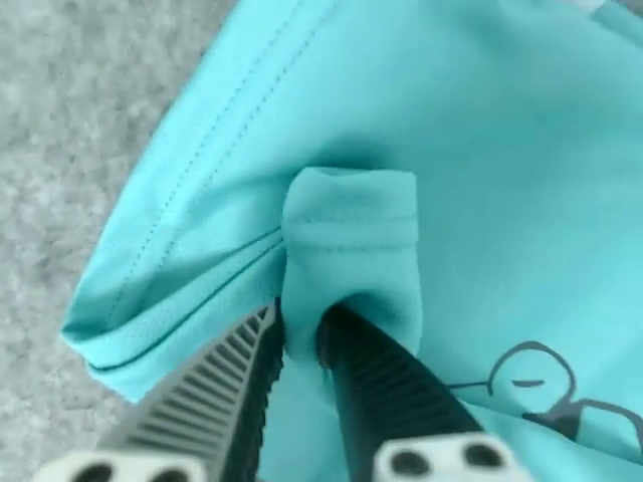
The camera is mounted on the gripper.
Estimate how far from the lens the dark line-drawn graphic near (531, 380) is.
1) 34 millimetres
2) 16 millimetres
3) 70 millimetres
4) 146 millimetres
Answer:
4
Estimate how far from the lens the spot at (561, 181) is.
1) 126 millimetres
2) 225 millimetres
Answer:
1
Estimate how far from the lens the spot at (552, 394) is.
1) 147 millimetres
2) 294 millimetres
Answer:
1
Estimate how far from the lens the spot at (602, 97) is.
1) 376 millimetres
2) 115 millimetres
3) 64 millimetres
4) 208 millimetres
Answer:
2
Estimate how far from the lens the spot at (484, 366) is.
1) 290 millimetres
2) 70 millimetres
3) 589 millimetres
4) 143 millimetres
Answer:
4
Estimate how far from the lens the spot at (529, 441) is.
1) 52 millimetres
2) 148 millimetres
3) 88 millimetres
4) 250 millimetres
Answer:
2
